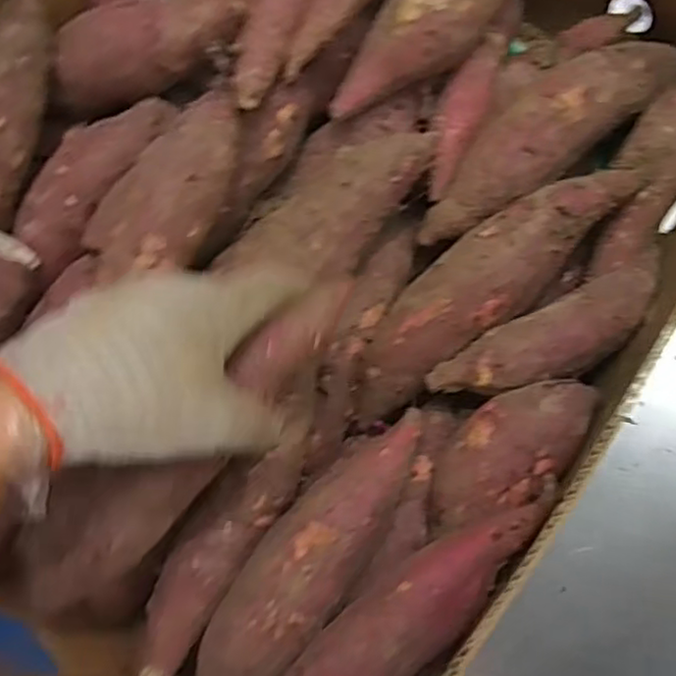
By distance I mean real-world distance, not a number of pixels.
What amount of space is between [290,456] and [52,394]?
0.549ft

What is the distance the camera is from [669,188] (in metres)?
0.386

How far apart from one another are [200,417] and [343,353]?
0.156 meters

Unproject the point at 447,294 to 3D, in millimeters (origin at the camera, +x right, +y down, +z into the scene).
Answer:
(63, -23, 374)

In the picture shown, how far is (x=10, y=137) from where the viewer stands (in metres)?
0.380

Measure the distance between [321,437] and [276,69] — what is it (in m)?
0.216

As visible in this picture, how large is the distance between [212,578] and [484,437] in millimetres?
165

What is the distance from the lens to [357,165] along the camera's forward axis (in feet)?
1.272

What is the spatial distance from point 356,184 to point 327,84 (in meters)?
0.087

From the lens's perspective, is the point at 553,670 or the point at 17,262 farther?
the point at 553,670

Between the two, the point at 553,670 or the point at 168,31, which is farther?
the point at 553,670

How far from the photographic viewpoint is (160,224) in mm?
344

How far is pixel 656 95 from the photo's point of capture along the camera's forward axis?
40.6 centimetres

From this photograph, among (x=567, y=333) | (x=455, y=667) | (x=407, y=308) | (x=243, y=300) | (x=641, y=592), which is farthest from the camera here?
(x=641, y=592)

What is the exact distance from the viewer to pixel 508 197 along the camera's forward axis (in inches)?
15.64

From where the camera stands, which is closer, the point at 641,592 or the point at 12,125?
the point at 12,125

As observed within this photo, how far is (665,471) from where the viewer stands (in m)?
0.473

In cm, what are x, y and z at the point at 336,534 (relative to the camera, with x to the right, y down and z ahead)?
(0.0, 10.2, 33.8)

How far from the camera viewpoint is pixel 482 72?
417 millimetres

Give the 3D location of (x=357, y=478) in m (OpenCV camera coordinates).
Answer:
(0.011, 0.075, 0.348)

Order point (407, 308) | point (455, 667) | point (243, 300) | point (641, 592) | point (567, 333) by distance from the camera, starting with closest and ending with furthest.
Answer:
point (455, 667) < point (243, 300) < point (567, 333) < point (407, 308) < point (641, 592)

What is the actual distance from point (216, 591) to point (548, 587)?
0.257 m

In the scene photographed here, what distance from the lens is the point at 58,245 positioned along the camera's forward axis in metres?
0.396
